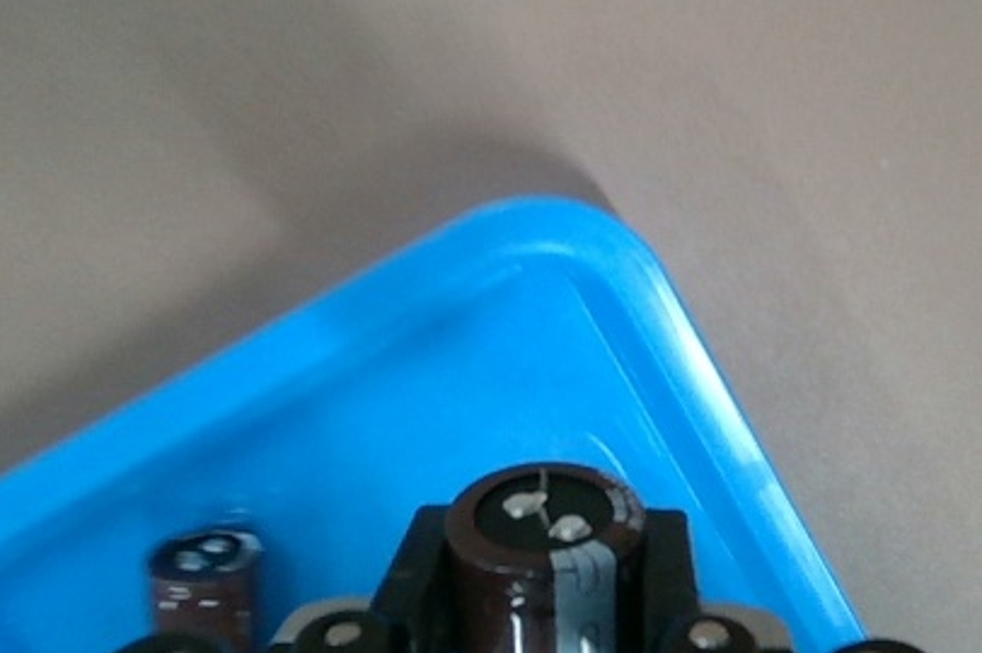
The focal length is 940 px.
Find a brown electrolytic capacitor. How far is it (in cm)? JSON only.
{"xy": [199, 569], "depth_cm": 24.7}
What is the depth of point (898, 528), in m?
0.291
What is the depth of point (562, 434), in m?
0.272
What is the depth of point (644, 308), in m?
0.234
